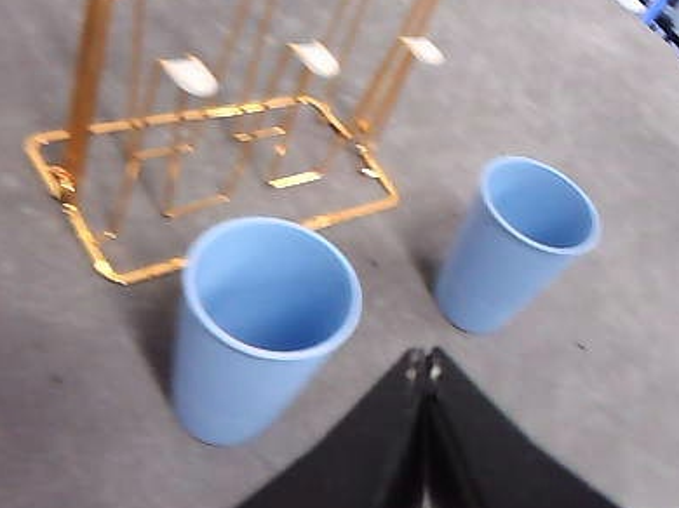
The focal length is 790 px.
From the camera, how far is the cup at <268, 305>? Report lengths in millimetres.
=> 425 mm.
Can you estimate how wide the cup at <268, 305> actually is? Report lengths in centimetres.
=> 8 cm.
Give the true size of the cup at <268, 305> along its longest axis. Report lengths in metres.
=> 0.11 m.
